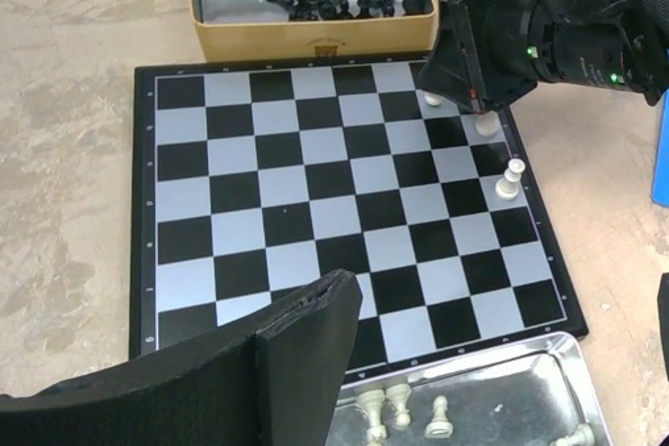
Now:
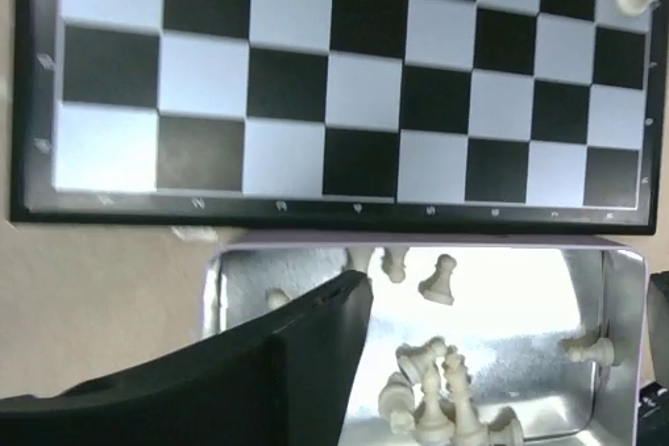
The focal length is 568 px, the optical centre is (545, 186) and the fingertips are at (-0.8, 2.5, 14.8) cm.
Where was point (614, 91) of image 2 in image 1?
[518, 247]
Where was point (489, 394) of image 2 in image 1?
out of view
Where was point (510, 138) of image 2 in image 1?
[455, 298]
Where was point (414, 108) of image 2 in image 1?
[384, 298]
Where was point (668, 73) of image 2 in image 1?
[554, 226]
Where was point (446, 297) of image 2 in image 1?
[445, 427]
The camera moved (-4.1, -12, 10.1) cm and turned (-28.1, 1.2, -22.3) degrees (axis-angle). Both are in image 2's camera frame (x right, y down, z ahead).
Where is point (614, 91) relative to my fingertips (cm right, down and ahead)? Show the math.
Same point in image 1: (518, 247)
Lens distortion: small
Without the rotation = (518, 247) rotated by (28.1, -1.2, 22.3) degrees = (538, -55)
Shift in y = -55 - 91 = -146 px
Pixels from centre = -55 - 186 = -241 px
Depth = (focal length · move down - pixels from centre · move ahead) / shift = (568 · (-12) - (-241) · 10.1) / (-146) = (-6816 - (-2434.1)) / (-146) = -4381.9 / (-146) = 30.0 cm
Right of the camera = (x - centre x) · depth / focal length = (614 - 545) · 30.0 / 568 = 3.6 cm
Down from the camera = (y - centre y) · depth / focal length = (91 - 186) · 30.0 / 568 = -5.0 cm
From the fingertips = (right, down, depth) - fingertips = (3.6, -5.0, 30.0) - (-0.8, 2.5, 14.8) = (4.4, -7.5, 15.2) cm
Between the fingers? no
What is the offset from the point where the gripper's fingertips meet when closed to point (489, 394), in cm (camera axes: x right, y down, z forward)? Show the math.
Same point in image 1: out of view, so can't triangulate
Depth ≈ 29.8 cm
Right of the camera = (x - centre x) · depth / focal length = (489 - 545) · 29.8 / 568 = -2.9 cm
Down from the camera = (y - centre y) · depth / focal length = (394 - 186) · 29.8 / 568 = 10.9 cm
From the fingertips = (right, down, depth) - fingertips = (-2.9, 10.9, 29.8) - (-0.8, 2.5, 14.8) = (-2.1, 8.4, 15.0) cm
Between the fingers? no
